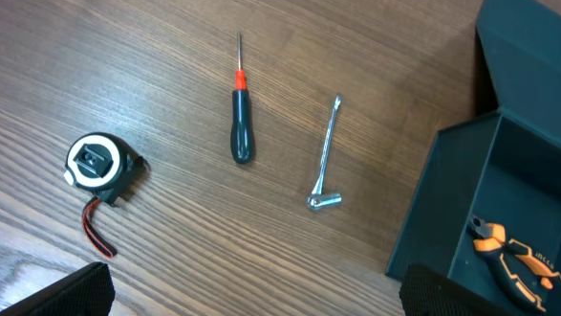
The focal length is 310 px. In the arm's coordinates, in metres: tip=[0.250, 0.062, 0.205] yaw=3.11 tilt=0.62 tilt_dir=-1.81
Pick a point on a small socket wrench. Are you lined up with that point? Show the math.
Small socket wrench: pixel (319, 200)
Where the gripper would land if it went straight down: (225, 232)
Gap right in the image ≈ 0.094 m
Gap up in the image ≈ 0.033 m
Image right, in the arm's axes = (cos(yaw), sin(yaw)) = (cos(3.11), sin(3.11)) = (-1.000, 0.032)
Image up, in the arm's axes = (-sin(yaw), cos(yaw)) = (-0.032, -1.000)
Move = gap right · image right + gap up · image up = 0.094 · (-1.000, 0.032) + 0.033 · (-0.032, -1.000) = (-0.095, -0.030) m
Target = tip + move = (0.250, 0.062) + (-0.095, -0.030) = (0.155, 0.032) m
Length of the move = √((-0.095)² + (-0.030)²) = 0.100 m
Lined up (within 0.02 m)? 0.100 ≥ 0.02, so no
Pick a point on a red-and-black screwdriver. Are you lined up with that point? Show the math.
Red-and-black screwdriver: pixel (241, 127)
Where the gripper would land if it went straight down: (225, 232)
Gap right in the image ≈ 0.012 m
Gap up in the image ≈ 0.103 m
Image right, in the arm's axes = (cos(yaw), sin(yaw)) = (cos(3.11), sin(3.11)) = (-1.000, 0.032)
Image up, in the arm's axes = (-sin(yaw), cos(yaw)) = (-0.032, -1.000)
Move = gap right · image right + gap up · image up = 0.012 · (-1.000, 0.032) + 0.103 · (-0.032, -1.000) = (-0.015, -0.103) m
Target = tip + move = (0.250, 0.062) + (-0.015, -0.103) = (0.235, -0.041) m
Length of the move = √((-0.015)² + (-0.103)²) = 0.104 m
Lined up (within 0.02 m)? 0.104 ≥ 0.02, so no
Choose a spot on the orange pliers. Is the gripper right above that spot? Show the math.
Orange pliers: pixel (491, 243)
Where the gripper would land if it went straight down: (225, 232)
Gap right in the image ≈ 0.287 m
Gap up in the image ≈ -0.011 m
Image right, in the arm's axes = (cos(yaw), sin(yaw)) = (cos(3.11), sin(3.11)) = (-1.000, 0.032)
Image up, in the arm's axes = (-sin(yaw), cos(yaw)) = (-0.032, -1.000)
Move = gap right · image right + gap up · image up = 0.287 · (-1.000, 0.032) + (-0.011) · (-0.032, -1.000) = (-0.287, 0.020) m
Target = tip + move = (0.250, 0.062) + (-0.287, 0.020) = (-0.037, 0.082) m
Length of the move = √((-0.287)² + 0.020²) = 0.288 m
Lined up (within 0.02 m)? 0.288 ≥ 0.02, so no
